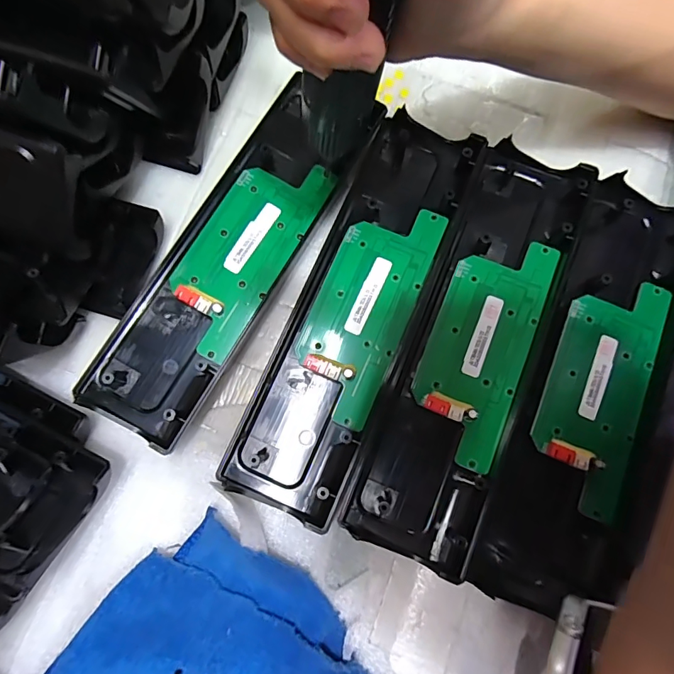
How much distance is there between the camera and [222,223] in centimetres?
27.0

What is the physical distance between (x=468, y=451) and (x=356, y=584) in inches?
3.62

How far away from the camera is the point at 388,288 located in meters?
0.263

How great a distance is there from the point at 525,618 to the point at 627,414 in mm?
121

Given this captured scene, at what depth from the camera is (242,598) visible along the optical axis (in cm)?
23.3

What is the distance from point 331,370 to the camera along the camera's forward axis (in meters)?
0.248

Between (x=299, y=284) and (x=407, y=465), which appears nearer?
(x=407, y=465)

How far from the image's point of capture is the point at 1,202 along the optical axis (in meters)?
0.221

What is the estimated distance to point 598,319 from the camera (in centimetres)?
25.6

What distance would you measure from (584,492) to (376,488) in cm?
11.1

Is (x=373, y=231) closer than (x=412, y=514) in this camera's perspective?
No

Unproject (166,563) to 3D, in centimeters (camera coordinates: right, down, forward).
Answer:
(-8.9, 11.9, 23.3)

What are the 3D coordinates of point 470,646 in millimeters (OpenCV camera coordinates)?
(69, 159, 229)

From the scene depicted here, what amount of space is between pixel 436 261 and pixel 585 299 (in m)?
0.089

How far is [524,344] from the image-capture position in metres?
0.254

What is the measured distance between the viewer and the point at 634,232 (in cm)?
27.3

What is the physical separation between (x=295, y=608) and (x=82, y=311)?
209 mm

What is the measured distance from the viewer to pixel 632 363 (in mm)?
251

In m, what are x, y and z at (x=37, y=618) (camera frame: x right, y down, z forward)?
(-0.158, 0.149, 0.236)

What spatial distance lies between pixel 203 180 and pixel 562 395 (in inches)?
10.09

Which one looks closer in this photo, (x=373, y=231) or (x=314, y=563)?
(x=314, y=563)
